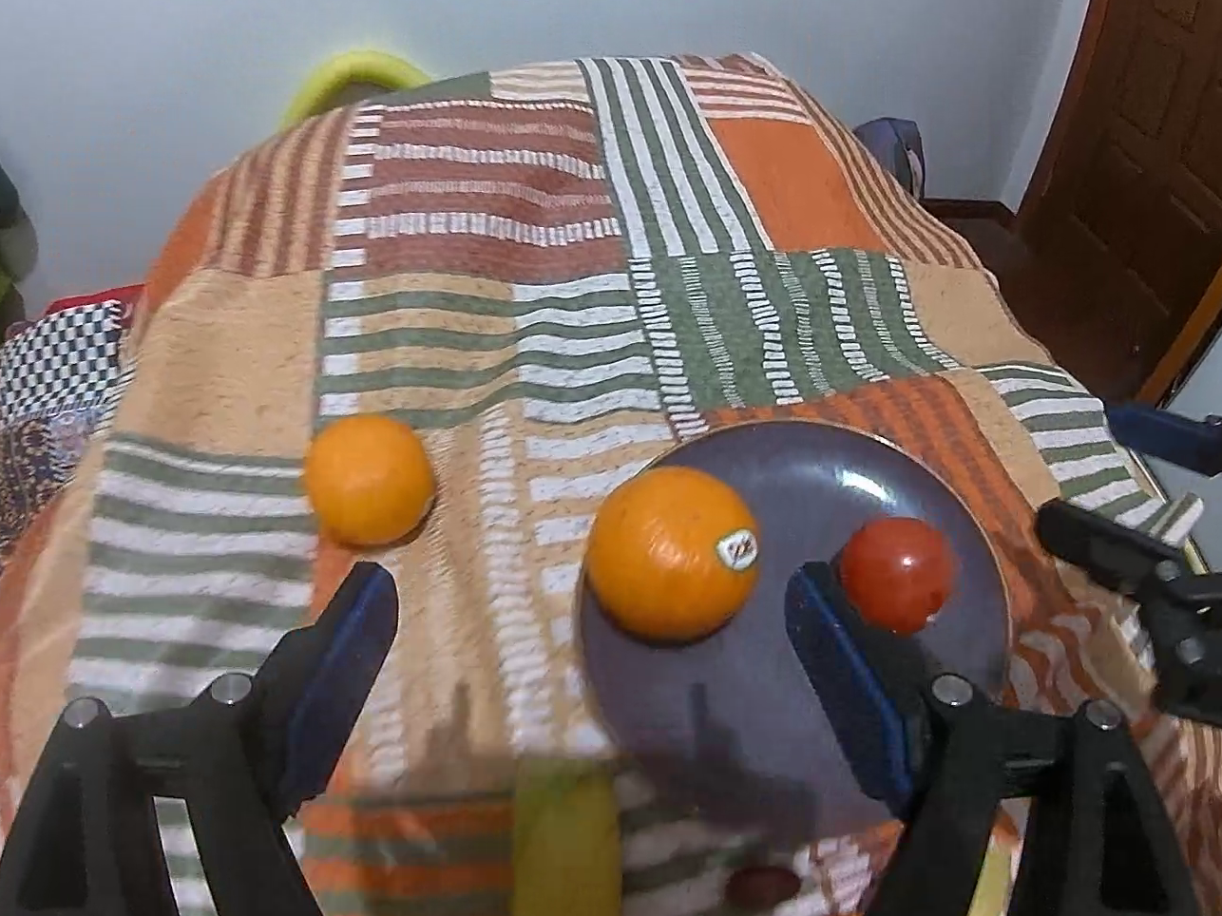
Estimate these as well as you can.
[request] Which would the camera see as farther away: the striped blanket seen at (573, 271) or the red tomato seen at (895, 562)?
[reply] The striped blanket lies farther out.
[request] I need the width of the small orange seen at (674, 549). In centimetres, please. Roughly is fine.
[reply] About 6 cm across.
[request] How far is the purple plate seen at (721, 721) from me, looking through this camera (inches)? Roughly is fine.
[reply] 8 in or so.
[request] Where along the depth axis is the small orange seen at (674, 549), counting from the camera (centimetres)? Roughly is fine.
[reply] Roughly 20 cm from the viewpoint.
